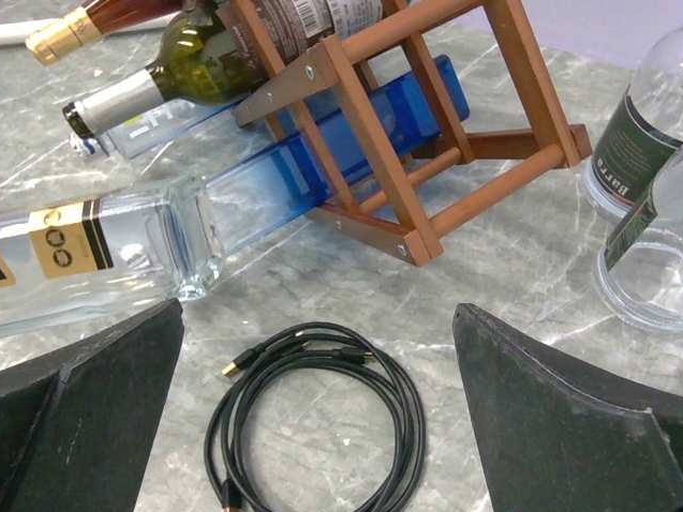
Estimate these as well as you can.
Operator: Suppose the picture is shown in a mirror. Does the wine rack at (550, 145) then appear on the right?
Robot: no
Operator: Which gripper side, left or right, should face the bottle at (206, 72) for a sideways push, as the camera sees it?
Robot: left
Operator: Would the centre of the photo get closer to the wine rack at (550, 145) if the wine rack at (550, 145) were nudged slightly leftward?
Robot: yes
